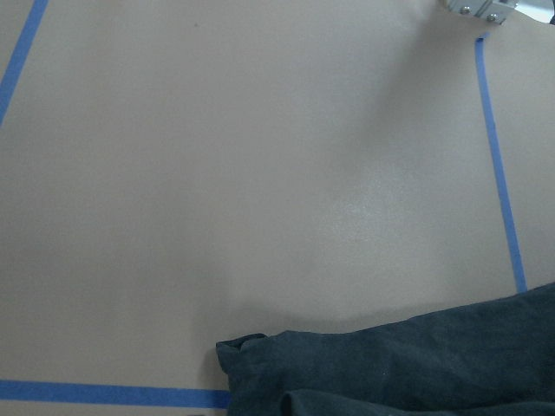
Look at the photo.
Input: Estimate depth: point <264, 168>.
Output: 30.6 centimeters.
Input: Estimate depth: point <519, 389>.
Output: 28.0 centimeters.
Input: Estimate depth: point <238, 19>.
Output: 35.5 centimeters.
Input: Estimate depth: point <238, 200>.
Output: 29.1 centimeters.
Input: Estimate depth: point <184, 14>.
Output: 34.4 centimeters.
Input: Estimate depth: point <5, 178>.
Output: 26.2 centimeters.
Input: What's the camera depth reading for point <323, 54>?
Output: 36.2 centimeters.
